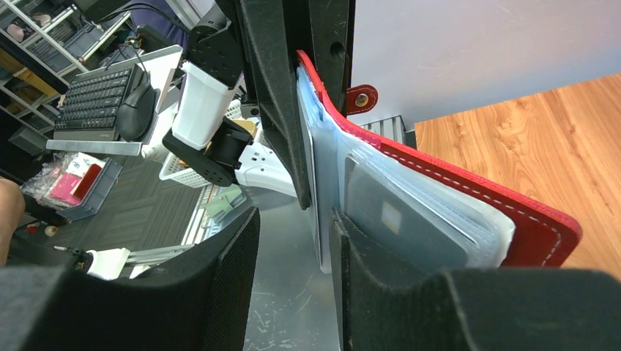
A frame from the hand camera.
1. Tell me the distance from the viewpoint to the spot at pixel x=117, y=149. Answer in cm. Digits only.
51.3
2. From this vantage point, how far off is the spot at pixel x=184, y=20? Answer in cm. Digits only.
57.8
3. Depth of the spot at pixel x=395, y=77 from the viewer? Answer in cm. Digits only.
66.6
